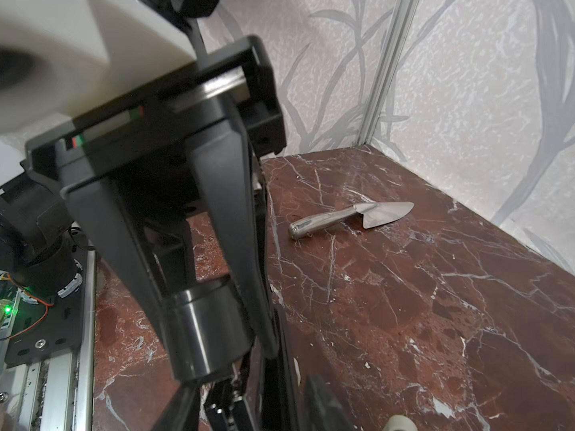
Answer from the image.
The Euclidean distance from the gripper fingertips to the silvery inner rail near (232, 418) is 0.4 in.
